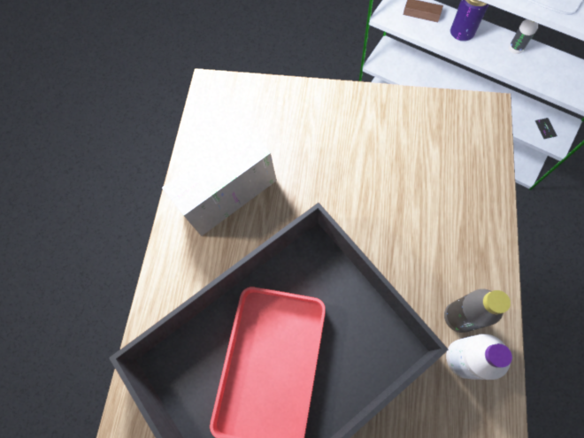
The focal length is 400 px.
Prompt: distance from camera to the box at pixel (x=223, y=181)? Roughly is fine.
Response: Close to 66cm.

Prompt: distance from camera to the surface at (x=283, y=349)? Roughly is fine.
Response: Close to 65cm.

Prompt: distance from camera to the tray at pixel (x=269, y=371)? Roughly is fine.
Response: Close to 64cm.

Prompt: distance from camera to the bottle at pixel (x=476, y=310)? Roughly is fine.
Response: Close to 54cm.

Prompt: distance from camera to the surface at (x=401, y=237)? Roughly is fine.
Response: Close to 71cm.

